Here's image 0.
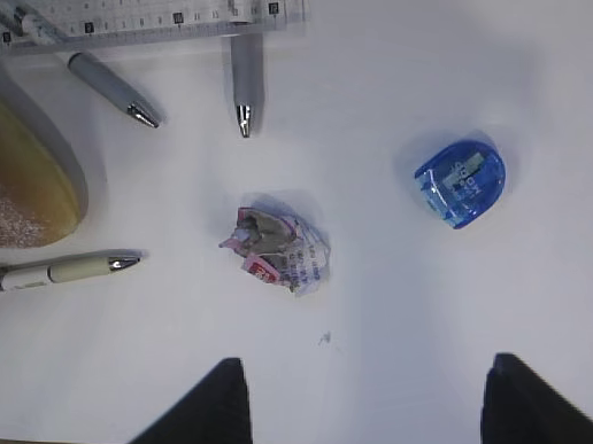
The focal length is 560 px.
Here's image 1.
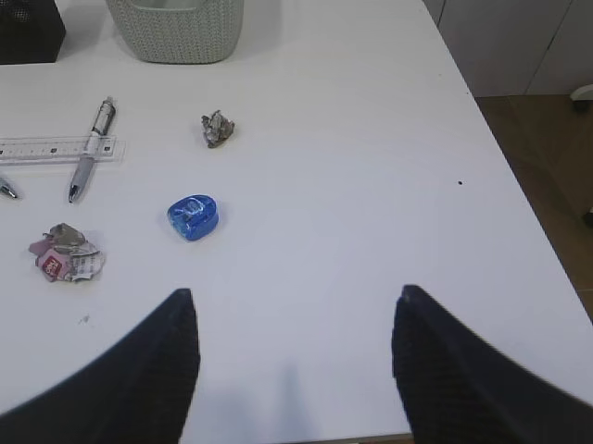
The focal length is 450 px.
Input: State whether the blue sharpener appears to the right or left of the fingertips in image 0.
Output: right
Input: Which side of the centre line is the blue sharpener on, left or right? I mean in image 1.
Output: left
